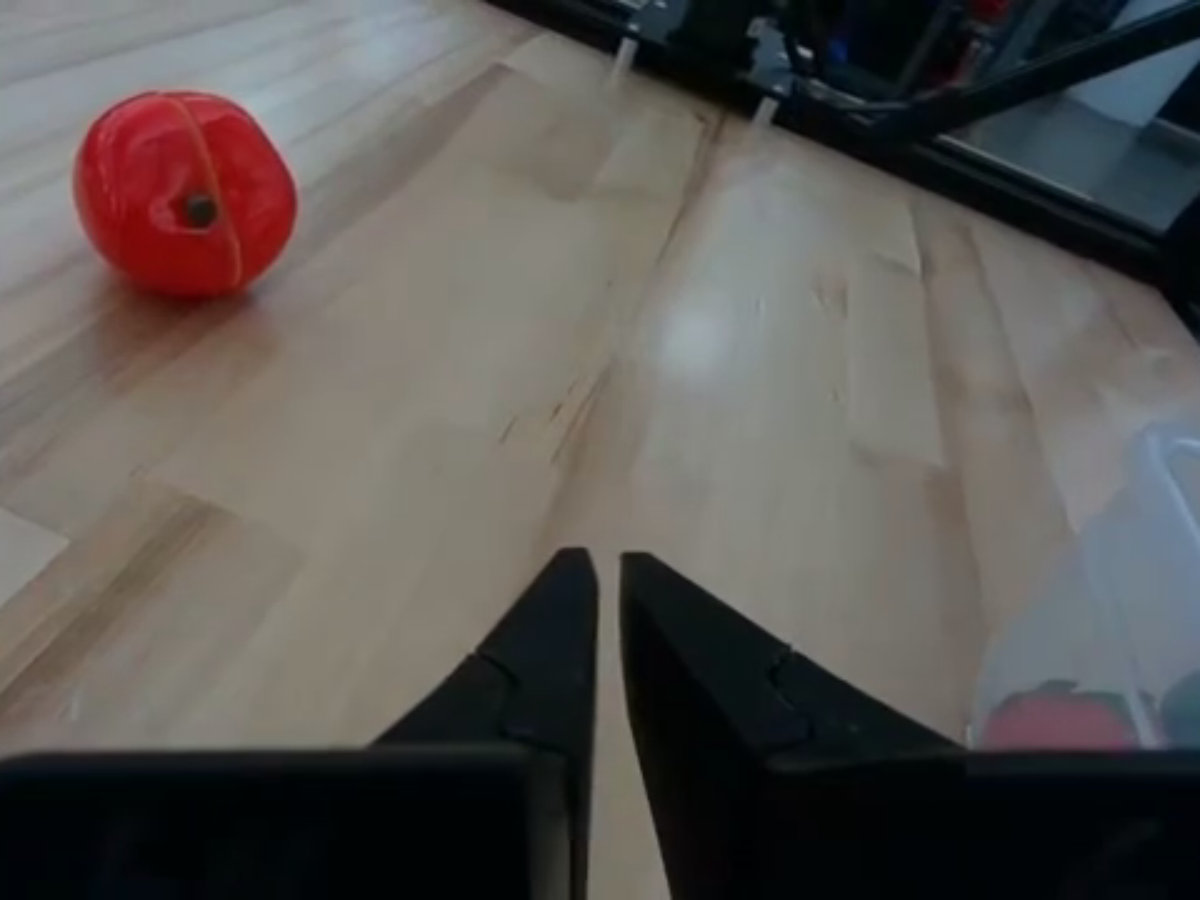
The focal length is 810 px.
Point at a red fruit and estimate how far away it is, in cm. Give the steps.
Pixel: (186, 198)
Opposite edges: (76, 195), (296, 195)
Apparent size = 296 − 76 = 220 px
Real size ≈ 5.9 cm
Depth = focal length × real size / apparent size = 810 × 5.9 / 220 = 21.7 cm
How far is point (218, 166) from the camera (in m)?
0.223
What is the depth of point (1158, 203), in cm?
63.7
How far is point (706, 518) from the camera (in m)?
0.248
